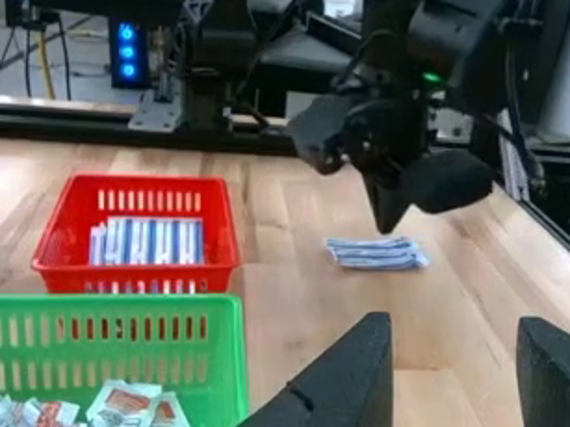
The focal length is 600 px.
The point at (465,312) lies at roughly 445 millimeters from the camera.
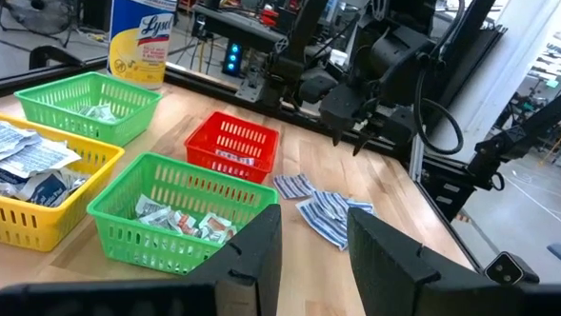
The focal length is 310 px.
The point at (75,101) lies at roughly 440 millimeters from the camera.
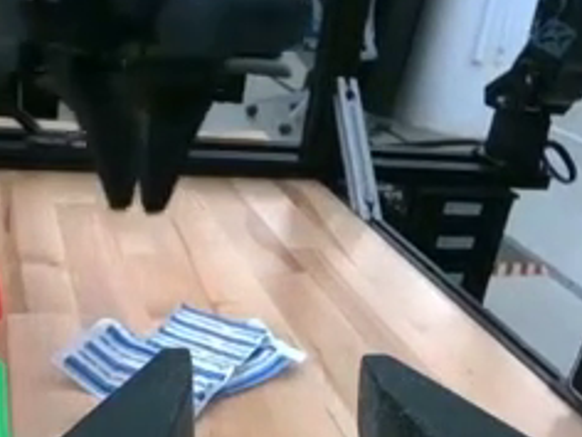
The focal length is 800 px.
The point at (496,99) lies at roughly 858 millimeters from the camera.
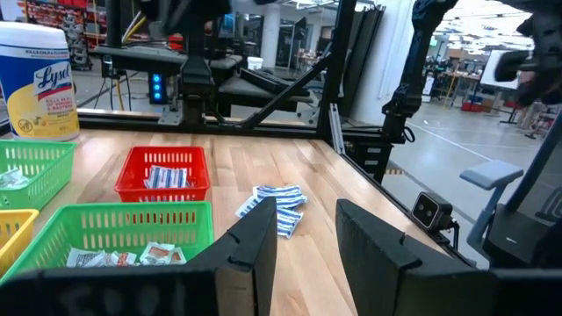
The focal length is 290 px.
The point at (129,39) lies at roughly 1024 millimeters from the camera.
